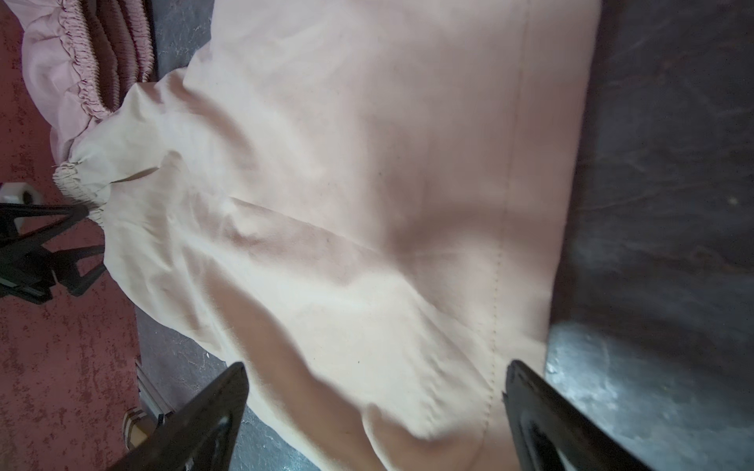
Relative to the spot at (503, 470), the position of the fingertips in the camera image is higher.
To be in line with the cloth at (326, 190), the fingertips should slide 2.4 cm to the left.
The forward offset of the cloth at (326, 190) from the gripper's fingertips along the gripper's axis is 7.8 cm.
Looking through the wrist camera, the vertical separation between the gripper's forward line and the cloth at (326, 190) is 3.9 cm up.
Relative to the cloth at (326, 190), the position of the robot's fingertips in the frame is lower.
